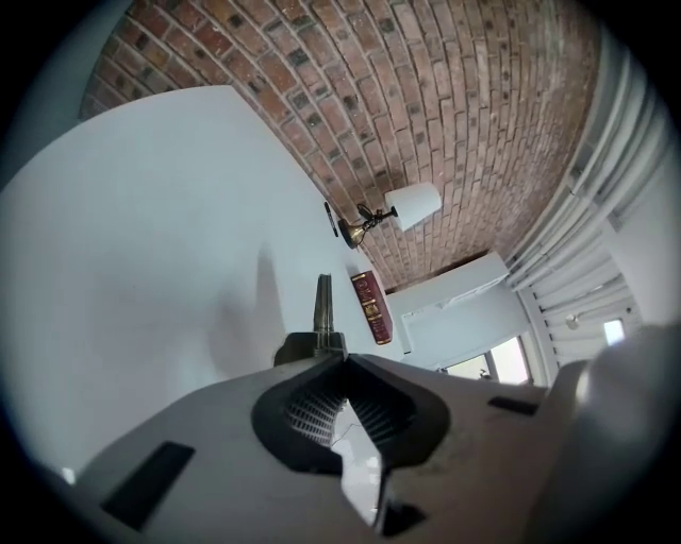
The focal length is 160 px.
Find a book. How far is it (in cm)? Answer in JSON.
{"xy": [371, 307], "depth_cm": 44.4}
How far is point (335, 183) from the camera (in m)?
0.533
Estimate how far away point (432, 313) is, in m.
2.273
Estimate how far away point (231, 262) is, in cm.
13.7
